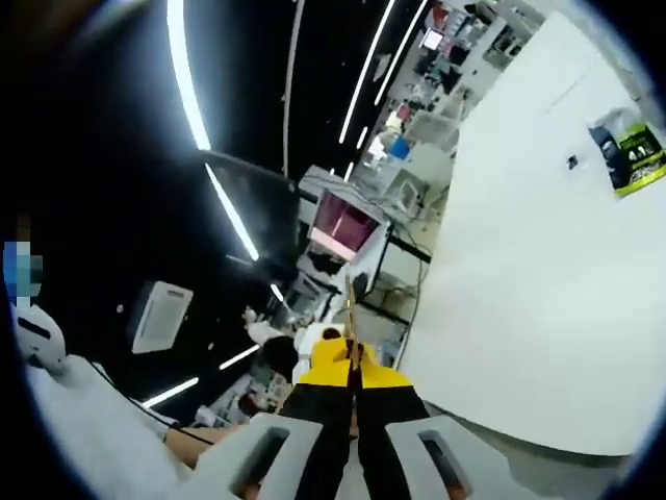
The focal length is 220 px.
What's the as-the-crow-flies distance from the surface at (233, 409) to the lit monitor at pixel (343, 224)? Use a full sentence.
Measured point to point, the surface at (233, 409) and the lit monitor at pixel (343, 224) are 5.18 metres apart.

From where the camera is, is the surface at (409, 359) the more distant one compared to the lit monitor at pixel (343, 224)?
No

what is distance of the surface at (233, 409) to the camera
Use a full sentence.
The distance from the camera to the surface at (233, 409) comes out to 3.63 metres.

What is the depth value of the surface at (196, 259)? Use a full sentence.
The distance from the camera to the surface at (196, 259) comes out to 2.52 metres.

